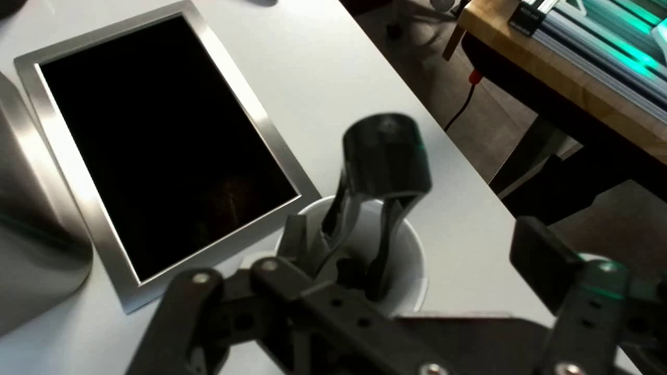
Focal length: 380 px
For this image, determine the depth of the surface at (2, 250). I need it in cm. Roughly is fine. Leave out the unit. 23
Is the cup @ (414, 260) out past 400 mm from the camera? no
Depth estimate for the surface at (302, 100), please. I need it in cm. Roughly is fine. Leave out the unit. 40
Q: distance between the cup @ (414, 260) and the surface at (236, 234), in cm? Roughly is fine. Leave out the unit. 17
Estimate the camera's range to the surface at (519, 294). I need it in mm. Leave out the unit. 346
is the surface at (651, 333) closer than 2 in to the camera no
